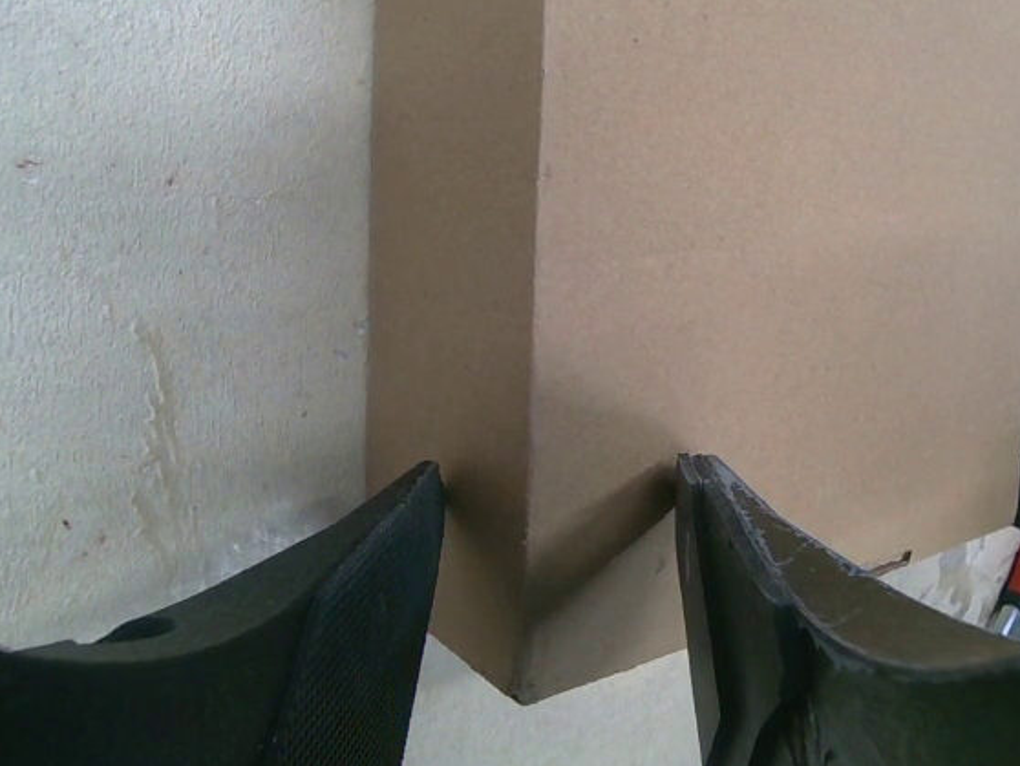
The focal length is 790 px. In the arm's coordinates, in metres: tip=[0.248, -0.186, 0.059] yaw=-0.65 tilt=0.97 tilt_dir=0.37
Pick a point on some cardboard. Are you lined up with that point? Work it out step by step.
Cardboard: pixel (715, 85)
Where the gripper would land if lowered vertically: (569, 468)
Gap right in the image ~ 0.022 m
Gap up in the image ~ 0.072 m
Image right, in the arm's axes = (cos(yaw), sin(yaw)) = (cos(-0.65), sin(-0.65)) = (0.796, -0.605)
Image up, in the arm's axes = (-sin(yaw), cos(yaw)) = (0.605, 0.796)
Move = gap right * image right + gap up * image up = 0.022 * (0.796, -0.605) + 0.072 * (0.605, 0.796) = (0.061, 0.044) m
Goal = tip + move = (0.248, -0.186) + (0.061, 0.044) = (0.309, -0.142) m
Distance to move = sqrt(0.061**2 + 0.044**2) = 0.075 m
Lined up (within 0.02 m)? 0.075 >= 0.02, so no
